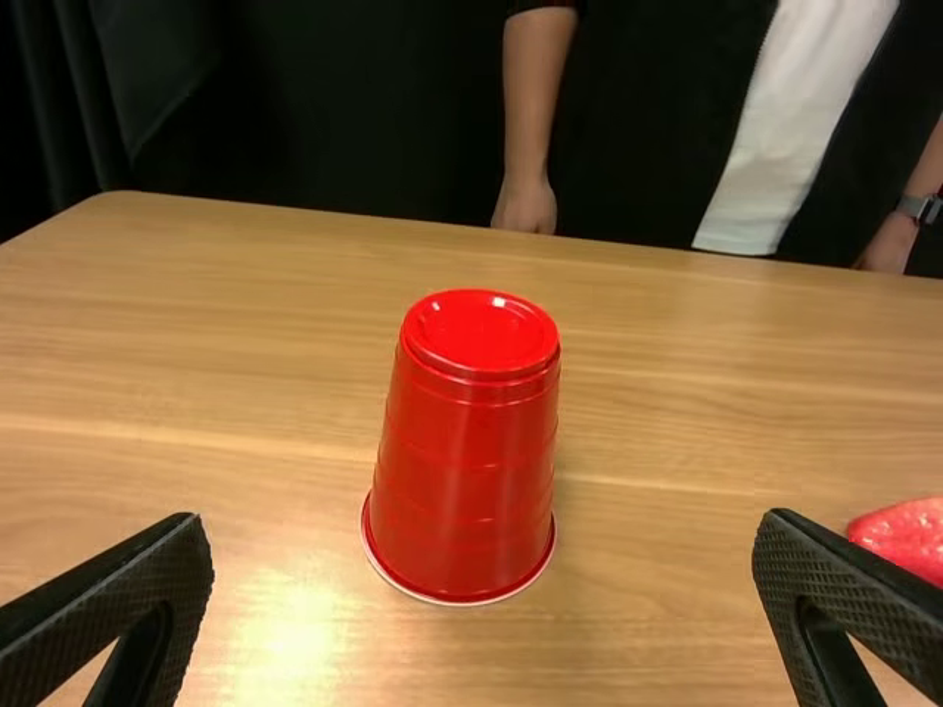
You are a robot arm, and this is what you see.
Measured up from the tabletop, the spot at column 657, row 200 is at 3.5 centimetres.
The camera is 22.7 centimetres above the tabletop.
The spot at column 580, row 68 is 15.3 centimetres above the tabletop.
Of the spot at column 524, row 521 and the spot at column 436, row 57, the spot at column 436, row 57 is higher.
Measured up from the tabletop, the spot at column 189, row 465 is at 0.0 centimetres.
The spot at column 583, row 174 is 4.9 centimetres above the tabletop.
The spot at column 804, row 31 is 21.3 centimetres above the tabletop.
